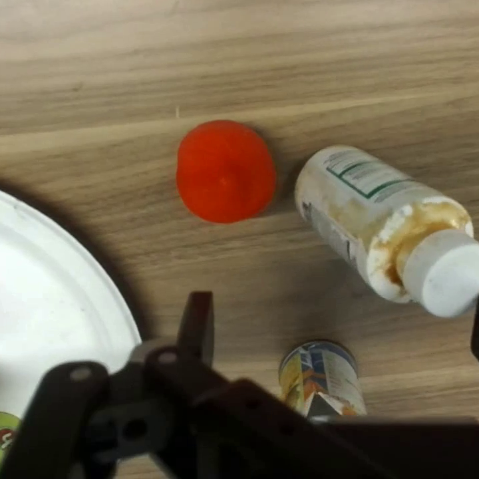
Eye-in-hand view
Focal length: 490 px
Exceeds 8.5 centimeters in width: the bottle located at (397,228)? Nope
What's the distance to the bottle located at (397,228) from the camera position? Depth: 0.157 meters.
